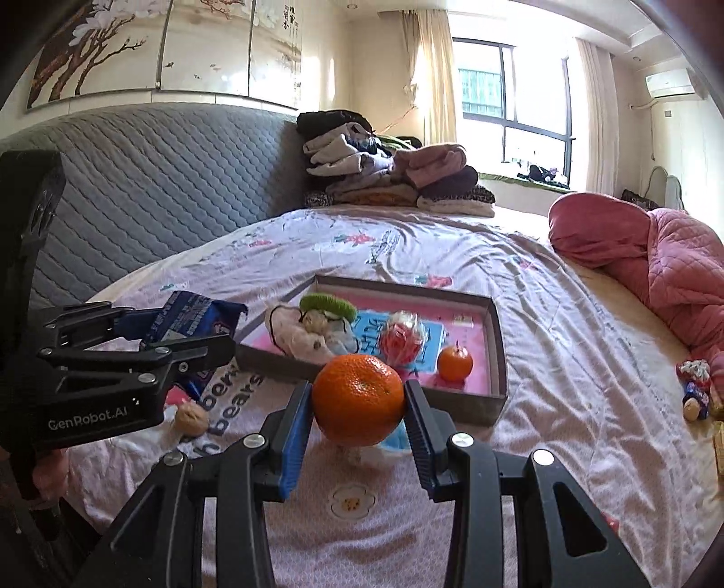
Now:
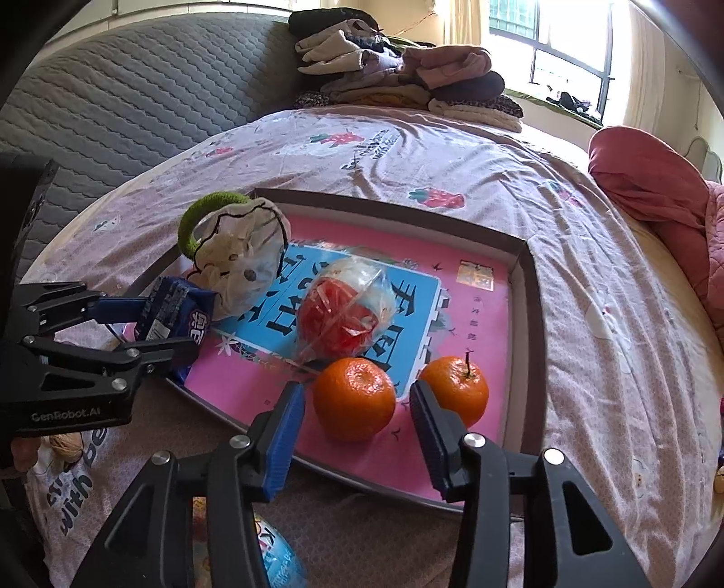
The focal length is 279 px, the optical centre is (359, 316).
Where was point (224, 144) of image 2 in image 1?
[260, 236]
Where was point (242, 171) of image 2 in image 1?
[290, 261]
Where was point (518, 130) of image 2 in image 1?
[492, 215]
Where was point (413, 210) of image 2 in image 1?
[420, 288]
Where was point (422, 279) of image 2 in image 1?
[432, 325]
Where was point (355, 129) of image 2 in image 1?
[366, 230]
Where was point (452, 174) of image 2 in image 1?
[442, 263]
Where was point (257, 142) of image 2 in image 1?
[290, 238]
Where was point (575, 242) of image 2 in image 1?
[530, 294]
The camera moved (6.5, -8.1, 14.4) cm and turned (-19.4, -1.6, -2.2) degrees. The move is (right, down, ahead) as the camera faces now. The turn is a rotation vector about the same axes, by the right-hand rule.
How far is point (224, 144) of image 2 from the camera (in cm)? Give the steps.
Match in image 1: (260, 236)
Lens distortion: too large to triangulate
Estimated depth ≈ 52.8 cm
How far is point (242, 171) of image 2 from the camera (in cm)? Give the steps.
Match in image 1: (290, 261)
Lens distortion: too large to triangulate
Estimated depth ≈ 39.0 cm
